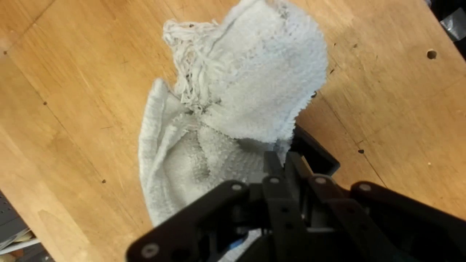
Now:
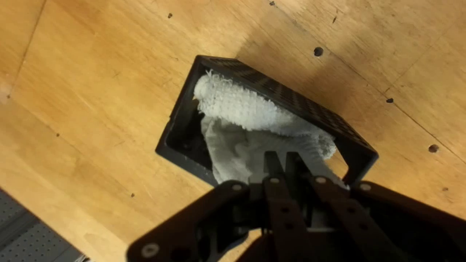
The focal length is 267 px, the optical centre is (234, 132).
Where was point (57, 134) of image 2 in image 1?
[44, 103]
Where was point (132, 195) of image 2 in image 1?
[103, 181]
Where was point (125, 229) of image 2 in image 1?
[85, 214]
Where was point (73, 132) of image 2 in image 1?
[62, 105]
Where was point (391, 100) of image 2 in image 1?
[362, 151]
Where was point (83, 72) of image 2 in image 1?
[92, 51]
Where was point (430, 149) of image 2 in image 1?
hidden
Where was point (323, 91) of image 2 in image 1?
[308, 128]
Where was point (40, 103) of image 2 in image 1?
[37, 68]
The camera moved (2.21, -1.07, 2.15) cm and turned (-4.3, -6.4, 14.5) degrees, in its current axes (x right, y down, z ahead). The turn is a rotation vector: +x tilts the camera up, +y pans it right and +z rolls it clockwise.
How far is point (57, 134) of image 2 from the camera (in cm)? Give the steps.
Same point in image 1: (44, 103)
Lens distortion: small
Corrected for the turn = (44, 103) rotated by (4.3, 6.4, -14.5) degrees = (81, 127)
Parallax in x = 81 - 57 = 24 px
Pixels from centre = 81 - 234 = -153 px
Depth = (focal length * move right - pixels from centre * move ahead) / parallax = (267 * 2.21 - (-153) * 2.15) / 24 = (590.07 - (-328.95)) / 24 = 919.02 / 24 = 38.3 cm
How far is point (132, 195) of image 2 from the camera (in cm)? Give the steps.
Same point in image 1: (103, 181)
Lens distortion: small
Corrected for the turn = (103, 181) rotated by (4.3, 6.4, -14.5) degrees = (152, 185)
Parallax in x = 152 - 132 = 20 px
Pixels from centre = 152 - 234 = -82 px
Depth = (focal length * move right - pixels from centre * move ahead) / parallax = (267 * 2.21 - (-82) * 2.15) / 20 = (590.07 - (-176.3)) / 20 = 766.37 / 20 = 38.3 cm
